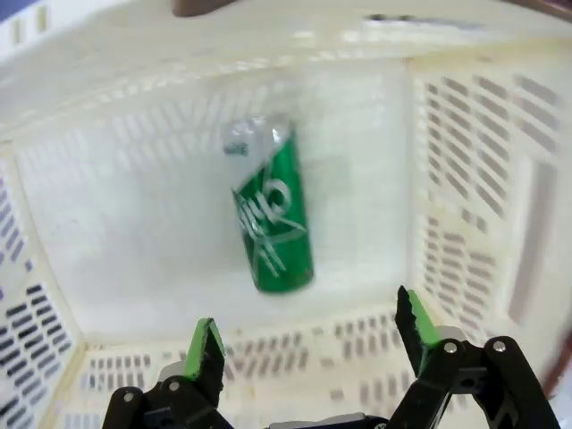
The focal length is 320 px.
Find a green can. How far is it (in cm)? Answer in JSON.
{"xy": [261, 152], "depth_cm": 20.4}
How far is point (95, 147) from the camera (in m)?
0.233
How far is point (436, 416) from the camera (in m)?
0.067
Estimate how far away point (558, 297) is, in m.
0.120
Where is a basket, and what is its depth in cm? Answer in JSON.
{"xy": [430, 109], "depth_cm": 22.5}
